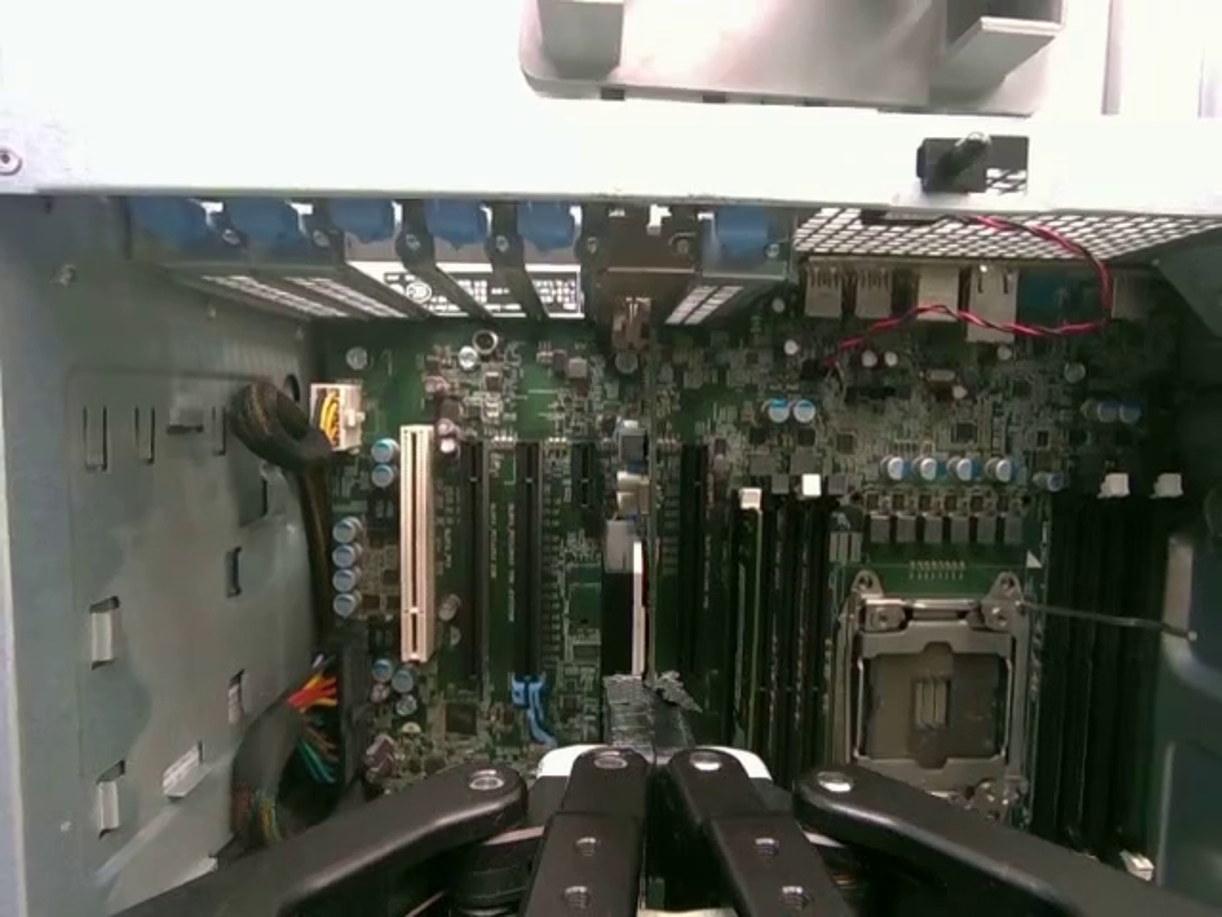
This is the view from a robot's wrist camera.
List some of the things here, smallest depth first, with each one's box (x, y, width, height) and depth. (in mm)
- blue plastic clip: [221, 199, 85, 49], 158 mm
- blue plastic clip: [426, 201, 63, 47], 158 mm
- blue plastic clip: [323, 199, 72, 44], 159 mm
- blue plastic clip: [517, 203, 60, 49], 160 mm
- blue plastic clip: [712, 206, 63, 52], 161 mm
- black cable bundle: [231, 380, 101, 260], 218 mm
- white PCI slot: [399, 424, 36, 239], 268 mm
- black memory slot: [727, 508, 37, 243], 276 mm
- black memory slot: [514, 443, 30, 233], 277 mm
- black memory slot: [458, 441, 33, 241], 278 mm
- black memory slot: [750, 495, 35, 273], 283 mm
- black memory slot: [674, 443, 34, 237], 285 mm
- black memory slot: [766, 495, 36, 292], 286 mm
- black memory slot: [1109, 501, 71, 351], 286 mm
- black memory slot: [790, 501, 44, 277], 286 mm
- black memory slot: [1033, 493, 50, 348], 287 mm
- black memory slot: [1060, 501, 53, 347], 288 mm
- black memory slot: [1083, 501, 51, 353], 294 mm

